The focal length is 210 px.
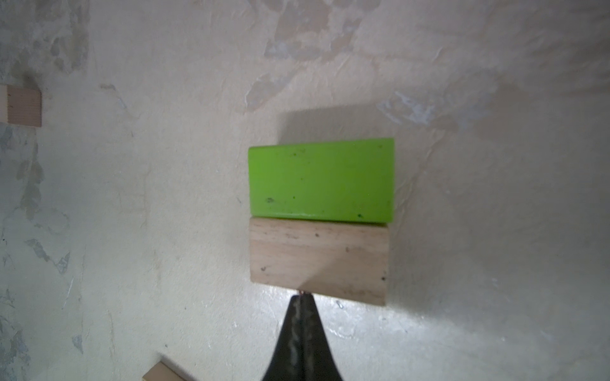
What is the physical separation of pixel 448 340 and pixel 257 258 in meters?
0.099

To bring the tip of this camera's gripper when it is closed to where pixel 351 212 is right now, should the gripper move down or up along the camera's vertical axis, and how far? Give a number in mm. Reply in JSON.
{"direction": "up", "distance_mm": 41}

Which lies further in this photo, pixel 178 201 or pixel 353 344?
pixel 178 201

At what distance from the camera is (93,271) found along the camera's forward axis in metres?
0.186

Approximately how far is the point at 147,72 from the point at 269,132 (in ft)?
0.337

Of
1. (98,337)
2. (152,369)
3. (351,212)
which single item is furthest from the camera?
(98,337)

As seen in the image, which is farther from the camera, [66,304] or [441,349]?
[66,304]

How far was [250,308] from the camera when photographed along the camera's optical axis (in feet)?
0.449

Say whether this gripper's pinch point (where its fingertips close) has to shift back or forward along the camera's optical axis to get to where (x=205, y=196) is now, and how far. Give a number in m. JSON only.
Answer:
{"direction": "forward", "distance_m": 0.047}

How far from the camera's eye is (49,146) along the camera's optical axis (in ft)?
0.628

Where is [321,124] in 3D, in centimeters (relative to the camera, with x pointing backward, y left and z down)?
(-11.4, -1.1, -3.1)

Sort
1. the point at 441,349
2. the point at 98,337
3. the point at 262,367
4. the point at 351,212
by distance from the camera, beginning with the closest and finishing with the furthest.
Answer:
the point at 351,212, the point at 441,349, the point at 262,367, the point at 98,337

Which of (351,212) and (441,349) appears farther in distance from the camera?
(441,349)

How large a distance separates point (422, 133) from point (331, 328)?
107mm

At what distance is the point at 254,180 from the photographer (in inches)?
3.75

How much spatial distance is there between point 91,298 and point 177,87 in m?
0.192

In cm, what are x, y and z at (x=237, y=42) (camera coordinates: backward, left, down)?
(-12.5, 3.8, -7.9)

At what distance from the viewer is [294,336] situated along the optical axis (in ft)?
0.230

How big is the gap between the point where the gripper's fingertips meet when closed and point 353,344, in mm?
48

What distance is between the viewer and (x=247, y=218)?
0.434 ft

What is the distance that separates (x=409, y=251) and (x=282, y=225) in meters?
0.064

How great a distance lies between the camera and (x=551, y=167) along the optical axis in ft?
0.283

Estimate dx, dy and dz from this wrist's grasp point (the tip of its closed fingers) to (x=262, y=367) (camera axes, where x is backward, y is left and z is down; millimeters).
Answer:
(-43, 24, 58)

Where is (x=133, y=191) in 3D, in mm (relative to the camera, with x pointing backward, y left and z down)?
(-162, 127, 3)

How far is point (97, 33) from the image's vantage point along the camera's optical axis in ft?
0.528

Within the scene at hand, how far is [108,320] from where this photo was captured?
0.604 ft

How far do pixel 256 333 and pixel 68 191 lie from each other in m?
0.201
